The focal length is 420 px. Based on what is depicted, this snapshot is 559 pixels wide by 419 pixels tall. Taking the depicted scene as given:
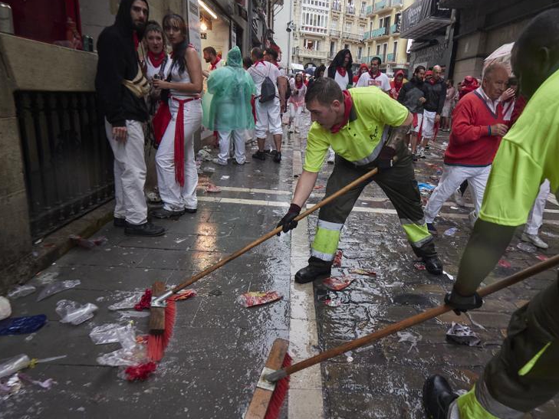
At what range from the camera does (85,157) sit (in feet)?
16.9

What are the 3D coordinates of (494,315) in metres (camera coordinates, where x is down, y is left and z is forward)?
(0.88, -1.80, 3.23)

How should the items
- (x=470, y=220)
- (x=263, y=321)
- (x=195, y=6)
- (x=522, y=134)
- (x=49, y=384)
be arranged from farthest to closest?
(x=195, y=6), (x=470, y=220), (x=263, y=321), (x=49, y=384), (x=522, y=134)

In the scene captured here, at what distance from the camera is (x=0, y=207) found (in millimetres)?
3373

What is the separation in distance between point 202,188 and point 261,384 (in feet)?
16.1

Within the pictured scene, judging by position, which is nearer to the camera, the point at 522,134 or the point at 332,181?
the point at 522,134

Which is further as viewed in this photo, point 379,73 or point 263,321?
point 379,73

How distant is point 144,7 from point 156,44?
459 mm

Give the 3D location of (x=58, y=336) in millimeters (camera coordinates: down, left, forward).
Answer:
(823, 1379, 2899)

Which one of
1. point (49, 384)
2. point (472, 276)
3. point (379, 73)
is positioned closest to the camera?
point (472, 276)

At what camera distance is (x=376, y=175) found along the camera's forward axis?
375cm

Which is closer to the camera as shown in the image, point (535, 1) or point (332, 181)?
point (332, 181)

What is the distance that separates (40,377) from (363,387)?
70.9 inches

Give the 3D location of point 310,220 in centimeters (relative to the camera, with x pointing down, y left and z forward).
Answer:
(16, -43, 539)

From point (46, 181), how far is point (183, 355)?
255 centimetres

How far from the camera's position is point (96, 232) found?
15.8 feet

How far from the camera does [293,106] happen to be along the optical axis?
1276 centimetres

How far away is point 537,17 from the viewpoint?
1.55 metres

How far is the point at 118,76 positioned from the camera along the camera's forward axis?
4.33m

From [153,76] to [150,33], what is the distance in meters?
0.42

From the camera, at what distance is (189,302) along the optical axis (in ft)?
11.0

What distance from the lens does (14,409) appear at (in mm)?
2278

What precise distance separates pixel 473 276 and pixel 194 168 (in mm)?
4417
